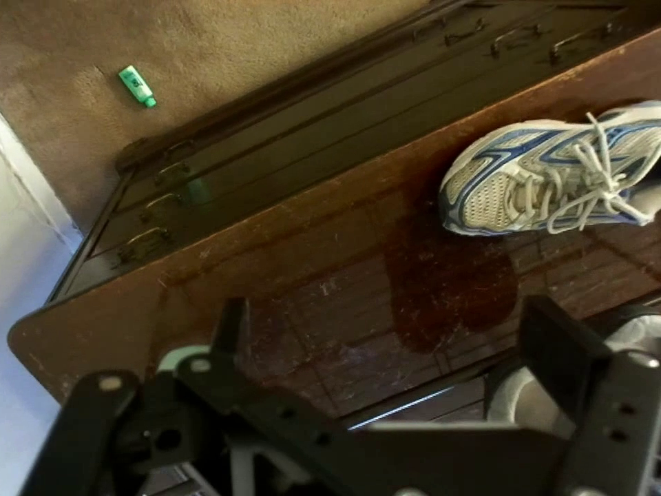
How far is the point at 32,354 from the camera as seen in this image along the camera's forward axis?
0.554m

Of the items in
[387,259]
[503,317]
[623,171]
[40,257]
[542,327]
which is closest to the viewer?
[542,327]

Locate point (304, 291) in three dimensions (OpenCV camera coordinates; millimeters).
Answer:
(-31, 51, 590)

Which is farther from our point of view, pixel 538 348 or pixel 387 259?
pixel 387 259

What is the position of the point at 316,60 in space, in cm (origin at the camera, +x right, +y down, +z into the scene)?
(-3.5, -44.0, 119.3)

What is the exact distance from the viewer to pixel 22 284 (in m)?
1.004

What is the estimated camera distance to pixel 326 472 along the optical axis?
7.6 cm

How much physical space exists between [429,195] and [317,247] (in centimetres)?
13.7

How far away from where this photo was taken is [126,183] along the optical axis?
102.7 centimetres

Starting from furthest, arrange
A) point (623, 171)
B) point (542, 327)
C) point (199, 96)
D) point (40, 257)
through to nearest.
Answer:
point (199, 96), point (40, 257), point (623, 171), point (542, 327)

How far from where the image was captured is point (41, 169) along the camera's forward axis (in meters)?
1.216

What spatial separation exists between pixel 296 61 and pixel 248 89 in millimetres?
132

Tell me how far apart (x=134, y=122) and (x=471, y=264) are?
3.051 ft

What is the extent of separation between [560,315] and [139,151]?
3.894ft

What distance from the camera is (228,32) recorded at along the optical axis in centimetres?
116.0

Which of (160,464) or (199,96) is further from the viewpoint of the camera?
(199,96)

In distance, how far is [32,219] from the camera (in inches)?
44.70

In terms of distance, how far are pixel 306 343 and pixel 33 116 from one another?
966mm

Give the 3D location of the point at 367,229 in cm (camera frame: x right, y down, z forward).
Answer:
(4.0, -2.1, 56.9)

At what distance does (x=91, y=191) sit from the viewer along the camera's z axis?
1259 mm

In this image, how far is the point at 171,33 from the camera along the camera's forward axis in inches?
44.69

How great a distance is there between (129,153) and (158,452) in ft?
3.974

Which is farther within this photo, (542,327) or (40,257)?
(40,257)
